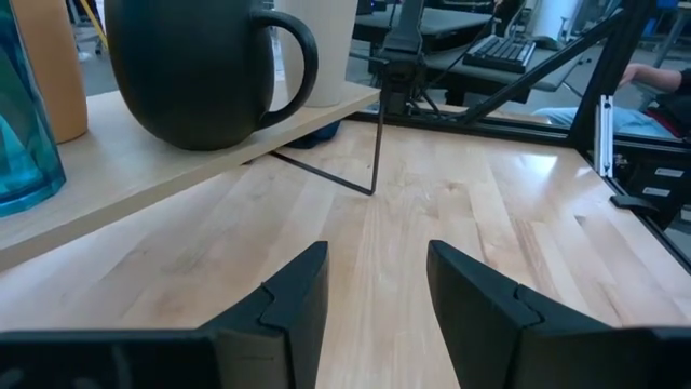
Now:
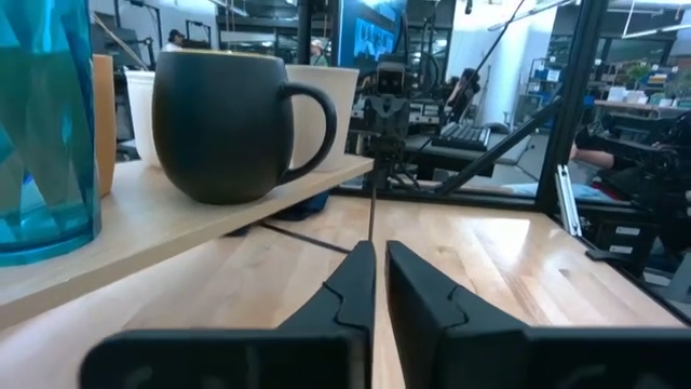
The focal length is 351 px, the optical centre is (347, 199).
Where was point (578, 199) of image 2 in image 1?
[618, 134]
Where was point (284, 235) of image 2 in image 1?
[290, 164]
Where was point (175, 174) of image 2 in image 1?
[144, 120]
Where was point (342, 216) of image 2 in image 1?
[354, 144]
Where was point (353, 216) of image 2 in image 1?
[365, 145]
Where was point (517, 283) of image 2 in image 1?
[525, 230]
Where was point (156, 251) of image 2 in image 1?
[118, 207]
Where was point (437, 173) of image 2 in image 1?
[468, 96]
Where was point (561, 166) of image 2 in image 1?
[606, 97]
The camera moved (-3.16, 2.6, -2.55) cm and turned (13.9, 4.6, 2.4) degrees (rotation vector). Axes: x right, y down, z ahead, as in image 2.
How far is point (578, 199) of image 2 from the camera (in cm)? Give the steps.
Same point in image 1: (618, 134)
Lens distortion: small
Without the rotation = (618, 134) rotated by (-13.9, -4.6, -2.4) degrees = (570, 211)
Parallax in y = 211 - 199 = 12 px
Pixels from centre = 211 - 199 = 12 px
Depth = (focal length * move down - pixels from centre * move ahead) / parallax = (351 * 2.6 - 12 * (-2.55)) / 12 = (912.6 - (-30.6)) / 12 = 943.2 / 12 = 78.6 cm
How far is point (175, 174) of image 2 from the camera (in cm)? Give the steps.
Same point in image 1: (144, 120)
Lens distortion: small
Without the rotation = (144, 120) rotated by (-13.9, -4.6, -2.4) degrees = (108, 214)
Parallax in x = 108 - 175 = -67 px
Pixels from centre = 108 - 347 = -239 px
Depth = (focal length * move right - pixels from centre * move ahead) / parallax = (351 * (-3.16) - (-239) * (-2.55)) / (-67) = (-1109.16 - 609.45) / (-67) = -1718.61 / (-67) = 25.7 cm
